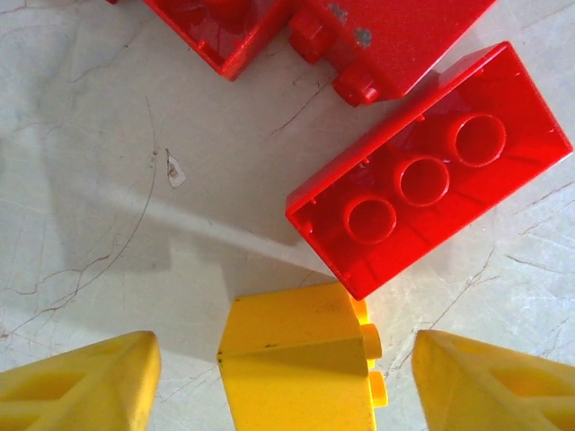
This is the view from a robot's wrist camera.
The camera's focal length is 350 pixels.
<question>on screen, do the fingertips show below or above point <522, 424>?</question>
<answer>above</answer>
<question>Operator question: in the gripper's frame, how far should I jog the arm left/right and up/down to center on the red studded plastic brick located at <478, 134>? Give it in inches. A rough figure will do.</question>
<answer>right by 2 inches, up by 2 inches</answer>
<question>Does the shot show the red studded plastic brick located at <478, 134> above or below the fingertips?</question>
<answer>above</answer>
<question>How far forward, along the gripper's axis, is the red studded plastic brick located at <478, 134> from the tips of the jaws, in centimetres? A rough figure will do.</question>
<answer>around 2 centimetres</answer>
